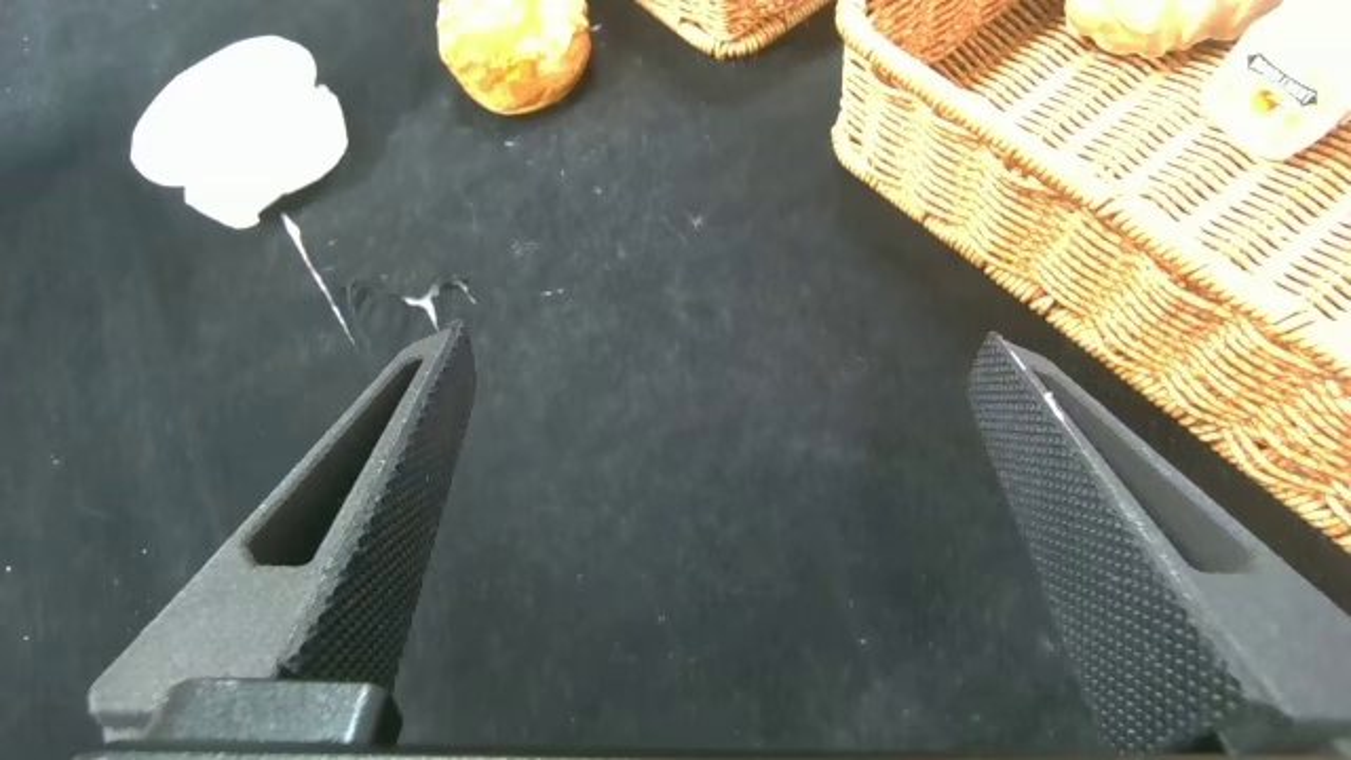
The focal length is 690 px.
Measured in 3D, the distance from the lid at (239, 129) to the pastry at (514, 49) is 5.9 inches.
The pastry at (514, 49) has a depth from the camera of 13.3 inches.
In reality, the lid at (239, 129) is 3.7 inches wide.
